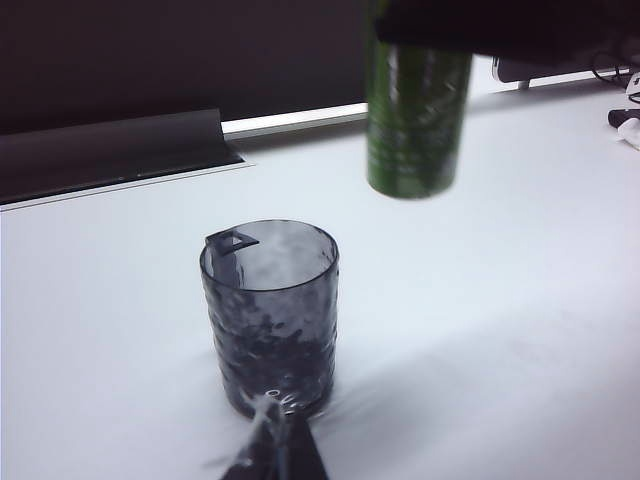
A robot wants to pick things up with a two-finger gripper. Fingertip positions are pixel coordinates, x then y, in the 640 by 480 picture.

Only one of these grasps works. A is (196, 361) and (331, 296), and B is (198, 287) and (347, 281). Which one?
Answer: B

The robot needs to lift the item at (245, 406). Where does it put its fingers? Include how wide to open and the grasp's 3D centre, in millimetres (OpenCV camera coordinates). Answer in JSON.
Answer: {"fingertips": [[194, 298], [347, 283]], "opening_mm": 90, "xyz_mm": [-33, 29, 268]}

